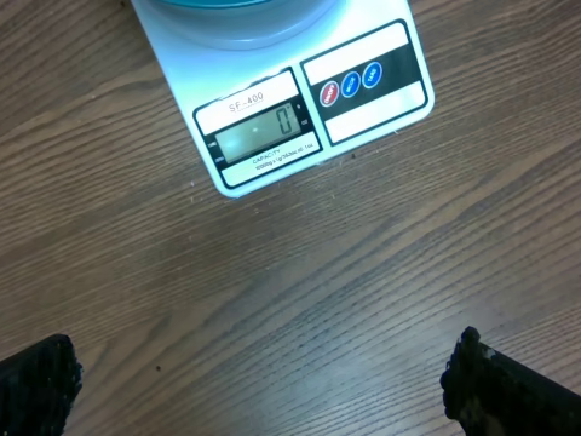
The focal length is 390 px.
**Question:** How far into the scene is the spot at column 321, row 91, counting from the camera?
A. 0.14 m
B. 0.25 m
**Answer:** B.

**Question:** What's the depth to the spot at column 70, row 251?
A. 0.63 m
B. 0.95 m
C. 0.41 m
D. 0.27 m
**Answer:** D.

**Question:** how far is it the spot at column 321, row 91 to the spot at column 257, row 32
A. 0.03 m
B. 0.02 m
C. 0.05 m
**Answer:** C.

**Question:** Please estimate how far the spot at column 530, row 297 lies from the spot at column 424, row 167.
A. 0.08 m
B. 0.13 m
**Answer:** B.

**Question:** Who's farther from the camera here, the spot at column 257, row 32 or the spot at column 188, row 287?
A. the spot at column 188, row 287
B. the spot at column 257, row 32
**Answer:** A.

